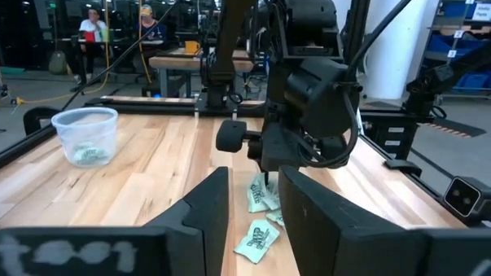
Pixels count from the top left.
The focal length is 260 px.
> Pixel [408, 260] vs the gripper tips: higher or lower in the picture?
lower
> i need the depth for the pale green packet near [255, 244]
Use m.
0.314
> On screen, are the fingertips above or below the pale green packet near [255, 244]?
above
